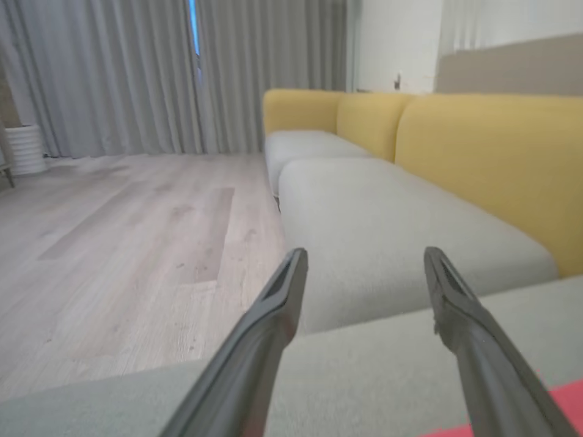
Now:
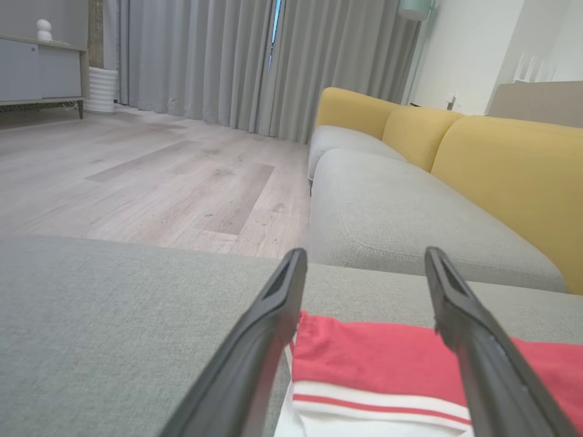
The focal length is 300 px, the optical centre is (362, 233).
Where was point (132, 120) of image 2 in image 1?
[69, 173]
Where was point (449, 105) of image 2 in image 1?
[396, 84]
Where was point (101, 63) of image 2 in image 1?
[17, 121]
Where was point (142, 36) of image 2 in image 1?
[54, 80]
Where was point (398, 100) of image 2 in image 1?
[342, 87]
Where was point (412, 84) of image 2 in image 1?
[353, 67]
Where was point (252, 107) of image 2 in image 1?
[194, 127]
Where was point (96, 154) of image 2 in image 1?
[40, 227]
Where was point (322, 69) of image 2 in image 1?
[257, 69]
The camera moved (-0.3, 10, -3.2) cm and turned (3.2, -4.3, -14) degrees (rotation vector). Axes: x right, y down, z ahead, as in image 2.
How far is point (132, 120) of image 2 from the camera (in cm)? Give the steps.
In image 1: (69, 173)
Lens distortion: too large to triangulate
Depth by eye ≈ 245.8 cm
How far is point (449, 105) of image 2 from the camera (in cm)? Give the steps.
In image 1: (396, 84)
Lens distortion: small
Corrected for the turn = (396, 84) rotated by (-3.2, 4.3, 14) degrees = (451, 117)
Shift in y = 117 - 105 = 12 px
Pixels from centre = 117 - 233 = -116 px
Depth = (focal length * move down - pixels from centre * move ahead) / shift = (300 * 10 - (-116) * (-3.2)) / 12 = (3000 - 371.2) / 12 = 2628.8 / 12 = 219.1 cm
